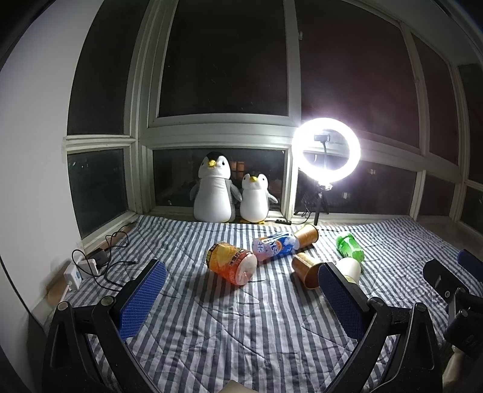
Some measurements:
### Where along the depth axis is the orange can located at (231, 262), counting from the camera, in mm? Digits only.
394

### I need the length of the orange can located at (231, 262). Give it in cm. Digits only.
13

